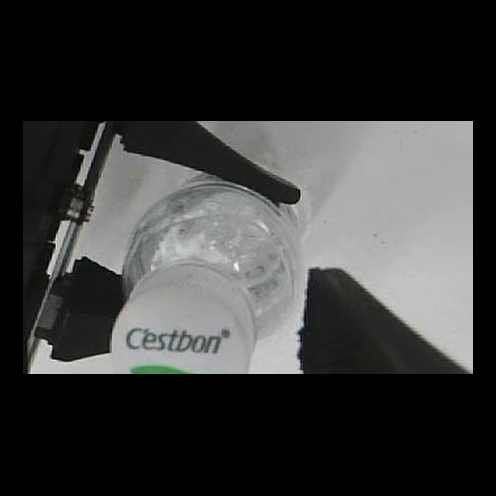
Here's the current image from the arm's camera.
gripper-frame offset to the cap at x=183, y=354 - Right 4 millimetres, down 15 millimetres, forward 9 millimetres.
